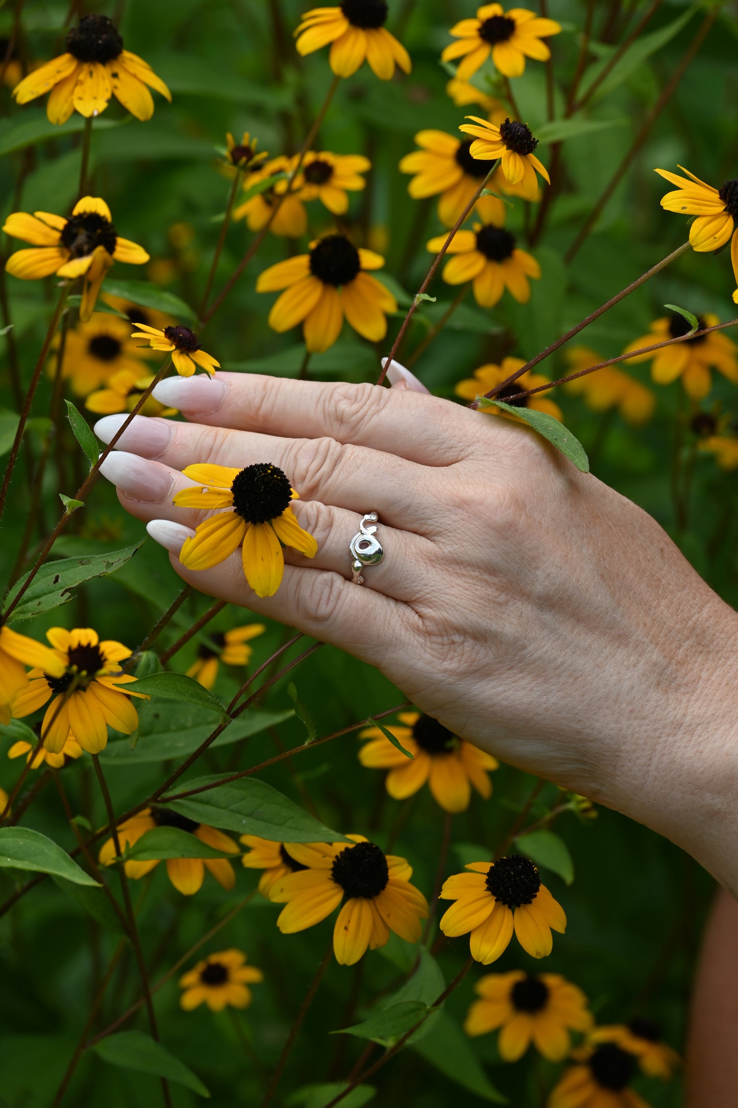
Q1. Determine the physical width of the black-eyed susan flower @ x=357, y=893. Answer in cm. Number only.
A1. 4

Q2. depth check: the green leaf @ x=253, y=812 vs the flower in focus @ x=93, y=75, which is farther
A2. flower in focus

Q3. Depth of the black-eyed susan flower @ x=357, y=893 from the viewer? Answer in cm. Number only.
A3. 39

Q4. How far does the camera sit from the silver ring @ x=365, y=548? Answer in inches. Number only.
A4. 15

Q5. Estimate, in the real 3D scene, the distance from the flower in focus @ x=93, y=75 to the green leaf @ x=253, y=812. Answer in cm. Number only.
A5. 22

